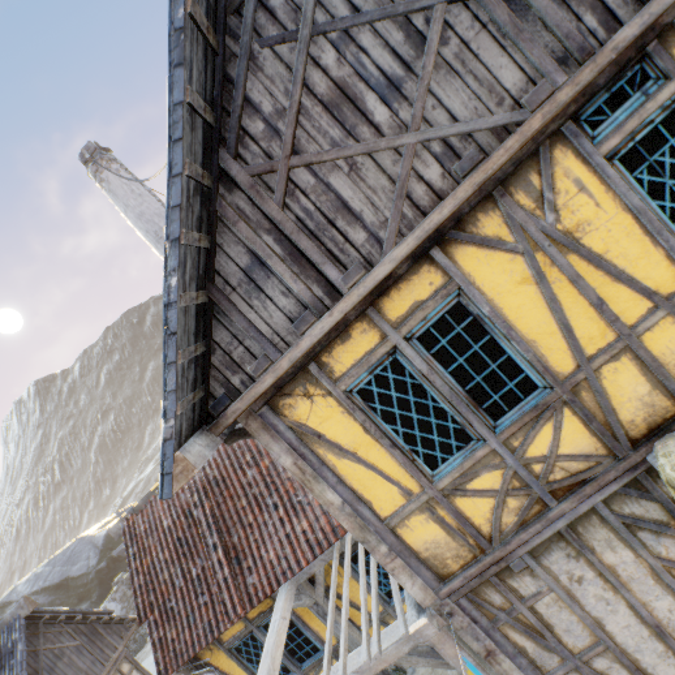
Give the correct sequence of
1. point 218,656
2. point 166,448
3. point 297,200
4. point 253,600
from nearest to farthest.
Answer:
point 166,448
point 297,200
point 253,600
point 218,656

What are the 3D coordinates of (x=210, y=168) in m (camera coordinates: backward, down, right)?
(-3.63, -1.45, -1.11)

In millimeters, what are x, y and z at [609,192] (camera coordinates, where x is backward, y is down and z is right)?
(-3805, -1233, 2311)

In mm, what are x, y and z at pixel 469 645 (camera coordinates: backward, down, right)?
(-4524, 3400, 1443)

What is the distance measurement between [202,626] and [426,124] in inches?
372

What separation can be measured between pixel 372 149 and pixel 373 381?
2074 millimetres

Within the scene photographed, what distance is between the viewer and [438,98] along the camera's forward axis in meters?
3.53

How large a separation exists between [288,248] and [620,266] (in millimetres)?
2939

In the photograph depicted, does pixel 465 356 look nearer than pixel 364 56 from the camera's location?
No

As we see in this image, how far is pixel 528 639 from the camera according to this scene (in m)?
4.50

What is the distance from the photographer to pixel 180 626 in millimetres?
8232

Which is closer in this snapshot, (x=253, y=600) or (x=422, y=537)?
(x=422, y=537)

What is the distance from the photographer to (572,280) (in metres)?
3.89

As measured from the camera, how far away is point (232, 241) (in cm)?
376

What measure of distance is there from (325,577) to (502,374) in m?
6.06

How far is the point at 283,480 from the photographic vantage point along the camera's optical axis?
28.0ft

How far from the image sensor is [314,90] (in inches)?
140

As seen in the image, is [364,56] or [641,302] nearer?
[364,56]

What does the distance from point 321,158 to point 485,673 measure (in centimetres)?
562

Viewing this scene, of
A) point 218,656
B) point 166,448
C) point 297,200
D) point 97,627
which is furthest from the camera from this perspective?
point 97,627

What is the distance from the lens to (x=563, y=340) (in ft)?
13.1

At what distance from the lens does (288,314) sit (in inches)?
151

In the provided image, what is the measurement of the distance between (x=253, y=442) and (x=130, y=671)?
8629 mm
